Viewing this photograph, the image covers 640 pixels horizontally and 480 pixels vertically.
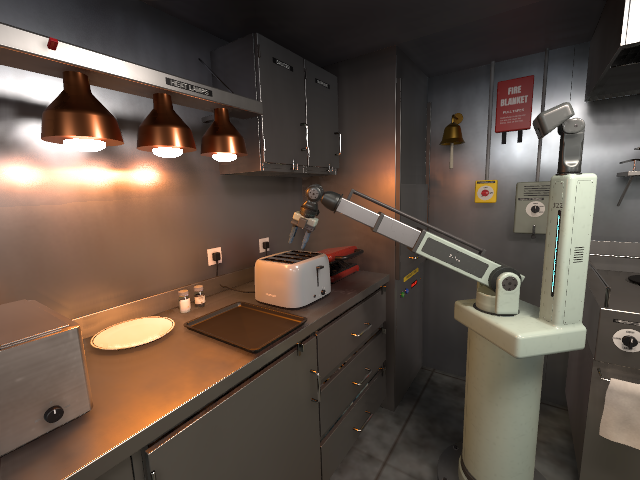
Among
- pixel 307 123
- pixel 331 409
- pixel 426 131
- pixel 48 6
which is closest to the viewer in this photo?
pixel 48 6

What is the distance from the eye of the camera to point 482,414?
4.057 ft

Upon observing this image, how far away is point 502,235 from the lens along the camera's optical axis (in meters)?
1.953

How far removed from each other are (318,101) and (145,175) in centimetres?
92.4

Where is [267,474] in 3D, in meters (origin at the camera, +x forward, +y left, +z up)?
(1.003, 0.171, -0.763)

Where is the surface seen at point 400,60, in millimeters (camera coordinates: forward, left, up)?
(1630, -426, 949)

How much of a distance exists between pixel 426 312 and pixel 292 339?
156.1 centimetres

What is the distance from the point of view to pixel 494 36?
151.8 centimetres

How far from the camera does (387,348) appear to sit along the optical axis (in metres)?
1.855

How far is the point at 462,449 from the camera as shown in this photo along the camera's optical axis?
1444 millimetres

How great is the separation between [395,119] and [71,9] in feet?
4.460

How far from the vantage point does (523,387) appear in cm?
115.1

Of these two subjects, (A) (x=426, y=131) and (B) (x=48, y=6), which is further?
(A) (x=426, y=131)

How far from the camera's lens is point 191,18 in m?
1.279

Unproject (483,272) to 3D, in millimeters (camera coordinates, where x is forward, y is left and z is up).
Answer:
(1167, -619, -123)

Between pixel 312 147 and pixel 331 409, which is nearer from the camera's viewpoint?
pixel 331 409

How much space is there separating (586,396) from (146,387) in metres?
1.670

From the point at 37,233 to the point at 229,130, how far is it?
67.8 centimetres

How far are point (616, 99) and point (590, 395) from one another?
1453 mm

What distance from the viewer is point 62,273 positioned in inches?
39.74

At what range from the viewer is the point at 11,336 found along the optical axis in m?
0.595

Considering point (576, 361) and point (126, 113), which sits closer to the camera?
point (126, 113)

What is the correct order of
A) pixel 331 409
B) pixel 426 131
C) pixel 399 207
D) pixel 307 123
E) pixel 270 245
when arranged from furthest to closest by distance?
1. pixel 426 131
2. pixel 270 245
3. pixel 399 207
4. pixel 307 123
5. pixel 331 409
